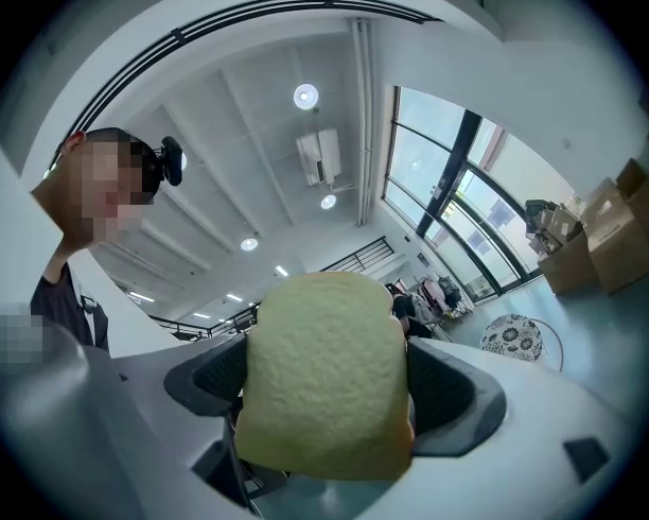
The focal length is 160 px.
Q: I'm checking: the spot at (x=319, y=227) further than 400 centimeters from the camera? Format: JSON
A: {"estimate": true}
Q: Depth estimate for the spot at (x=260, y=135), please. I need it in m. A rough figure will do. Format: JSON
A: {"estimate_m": 3.29}
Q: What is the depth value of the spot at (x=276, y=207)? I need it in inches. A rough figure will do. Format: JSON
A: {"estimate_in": 215}
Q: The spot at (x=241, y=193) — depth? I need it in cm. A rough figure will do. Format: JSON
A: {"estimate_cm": 445}
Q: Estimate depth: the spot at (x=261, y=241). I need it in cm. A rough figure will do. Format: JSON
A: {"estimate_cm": 645}
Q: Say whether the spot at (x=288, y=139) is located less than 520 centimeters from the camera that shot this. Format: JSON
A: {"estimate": true}
